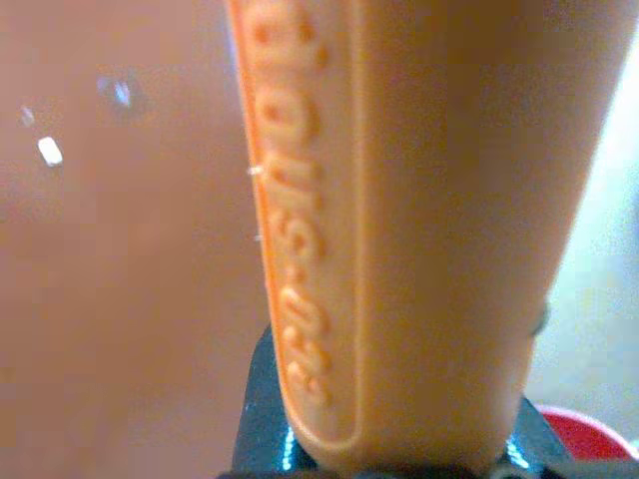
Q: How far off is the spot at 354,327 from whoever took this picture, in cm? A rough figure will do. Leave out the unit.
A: 6
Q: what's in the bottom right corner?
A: a red rounded object with a pale rim, partly cut off
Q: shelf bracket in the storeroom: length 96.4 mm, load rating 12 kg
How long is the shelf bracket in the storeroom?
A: The shelf bracket is 96.4 mm long.
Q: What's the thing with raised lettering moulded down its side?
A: It's a smooth orange plastic-looking piece that tapers to a rounded end, possibly a gripper finger.
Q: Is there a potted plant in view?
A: No, there's no potted plant in view.
